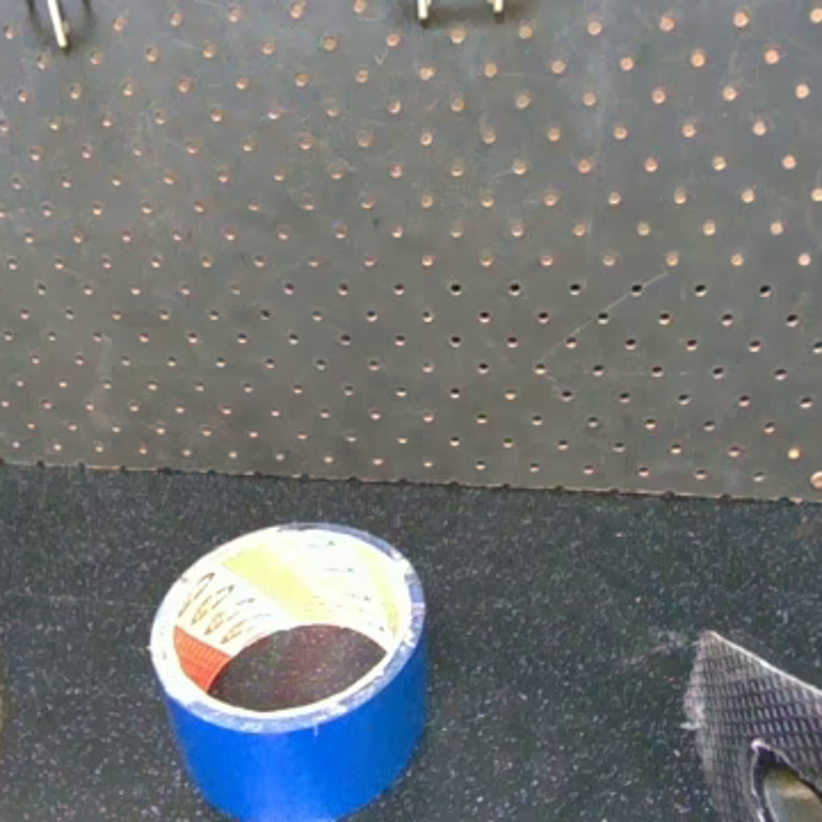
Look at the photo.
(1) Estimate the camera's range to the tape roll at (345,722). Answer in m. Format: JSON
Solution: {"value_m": 0.217}
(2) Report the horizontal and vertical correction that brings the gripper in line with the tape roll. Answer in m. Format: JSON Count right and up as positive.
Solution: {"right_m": -0.002, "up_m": -0.107}
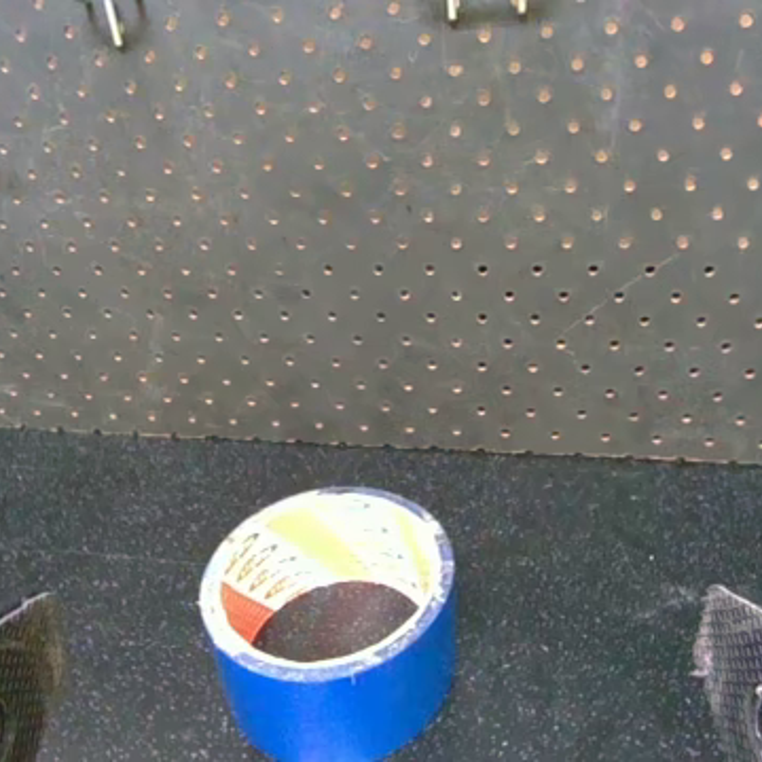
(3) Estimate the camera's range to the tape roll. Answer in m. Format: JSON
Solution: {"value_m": 0.302}
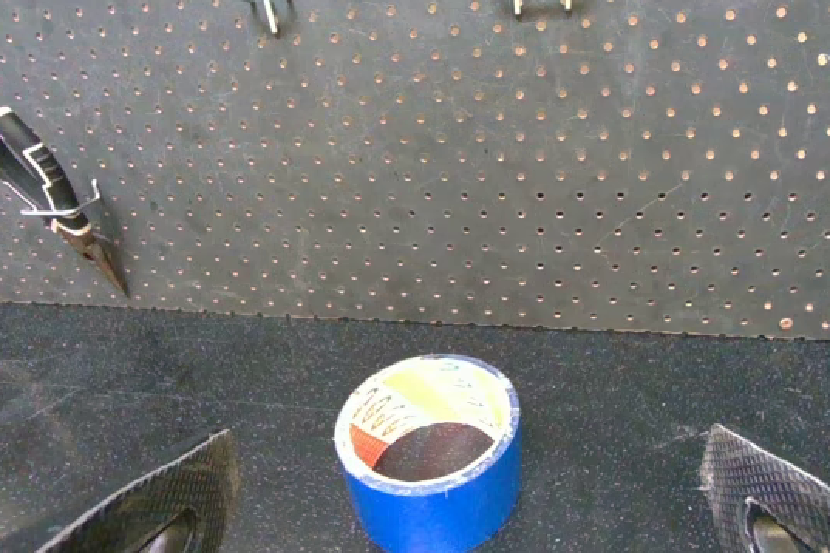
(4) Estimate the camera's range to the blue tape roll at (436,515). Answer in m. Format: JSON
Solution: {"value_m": 0.218}
